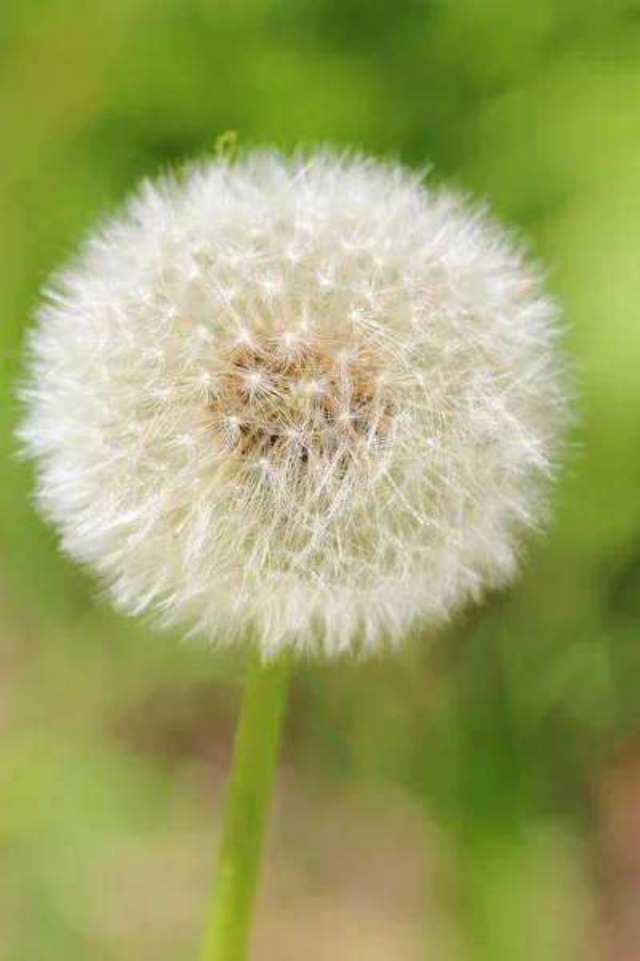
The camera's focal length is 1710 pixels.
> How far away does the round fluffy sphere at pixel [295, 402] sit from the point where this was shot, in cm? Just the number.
14.0
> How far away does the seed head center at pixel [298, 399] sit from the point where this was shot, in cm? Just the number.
13.9
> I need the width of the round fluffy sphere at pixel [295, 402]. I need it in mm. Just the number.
45
